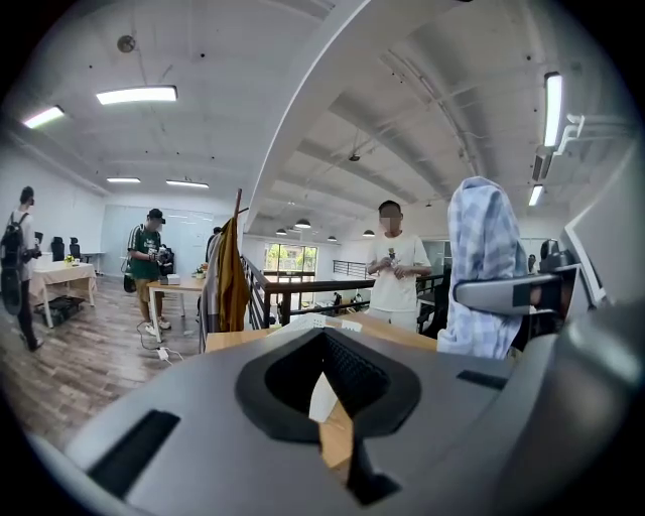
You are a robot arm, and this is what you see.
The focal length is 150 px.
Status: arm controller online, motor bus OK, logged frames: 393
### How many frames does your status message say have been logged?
393 frames

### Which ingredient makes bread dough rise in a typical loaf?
Yeast

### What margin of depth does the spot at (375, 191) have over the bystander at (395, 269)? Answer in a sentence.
Relative to the camera, the spot at (375, 191) is deeper than the bystander at (395, 269) by 3.77 metres.

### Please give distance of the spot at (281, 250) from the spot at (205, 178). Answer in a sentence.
The 3D distance between the spot at (281, 250) and the spot at (205, 178) comes to 3.78 metres.

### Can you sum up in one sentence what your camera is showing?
A fisheye view over a grey gripper shows a bright, white-walled indoor space with several people standing around, tables, a dark railing and clothes hanging up, including a blue and white checked one.

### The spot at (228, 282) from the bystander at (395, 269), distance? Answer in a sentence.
distance from the spot at (228, 282) to the bystander at (395, 269) is roughly 1.18 metres

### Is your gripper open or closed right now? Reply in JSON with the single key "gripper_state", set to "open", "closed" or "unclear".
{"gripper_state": "unclear"}

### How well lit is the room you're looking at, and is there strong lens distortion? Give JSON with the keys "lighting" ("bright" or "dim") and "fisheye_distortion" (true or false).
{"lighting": "bright", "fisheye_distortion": true}

